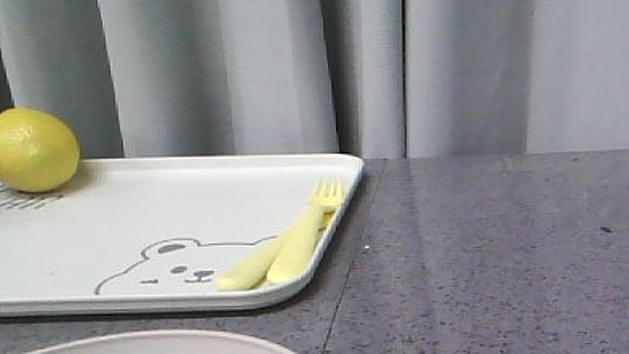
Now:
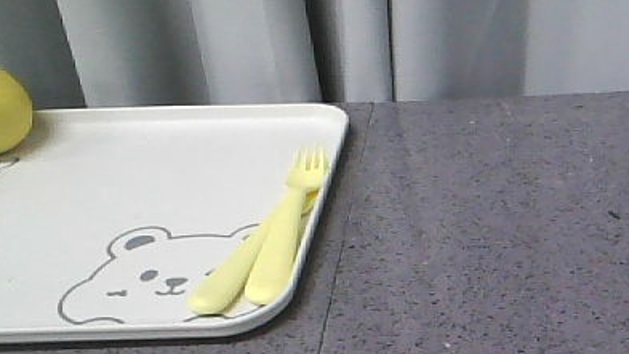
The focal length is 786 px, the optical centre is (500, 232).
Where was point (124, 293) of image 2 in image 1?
[155, 282]
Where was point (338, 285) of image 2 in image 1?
[352, 277]
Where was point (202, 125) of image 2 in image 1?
[230, 172]
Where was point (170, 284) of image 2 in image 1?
[198, 275]
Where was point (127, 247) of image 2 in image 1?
[159, 251]
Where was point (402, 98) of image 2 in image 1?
[413, 155]
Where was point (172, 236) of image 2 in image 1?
[201, 244]
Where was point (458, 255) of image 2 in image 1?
[462, 257]
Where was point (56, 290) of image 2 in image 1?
[93, 280]
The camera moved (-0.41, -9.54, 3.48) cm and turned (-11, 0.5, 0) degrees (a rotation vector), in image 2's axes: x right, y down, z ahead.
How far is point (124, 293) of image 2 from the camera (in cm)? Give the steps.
Match in image 1: (155, 282)
Lens distortion: small
With the camera's turn undone = (155, 282) rotated by (11, -0.5, 0) degrees = (145, 130)
Disparity in y = 130 - 293 = -163 px
Pixels from centre = 130 - 232 = -102 px
Depth = (focal length * move down - pixels from centre * move ahead) / disparity = (786 * (-9.54) - (-102) * 3.48) / (-163) = (-7498.44 - (-354.96)) / (-163) = -7143.48 / (-163) = 43.8 cm
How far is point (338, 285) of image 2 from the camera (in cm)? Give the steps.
Match in image 1: (352, 277)
Lens distortion: small
With the camera's turn undone = (352, 277) rotated by (11, -0.5, 0) degrees = (344, 125)
Disparity in y = 125 - 285 = -160 px
Pixels from centre = 125 - 232 = -107 px
Depth = (focal length * move down - pixels from centre * move ahead) / disparity = (786 * (-9.54) - (-107) * 3.48) / (-160) = (-7498.44 - (-372.36)) / (-160) = -7126.08 / (-160) = 44.5 cm
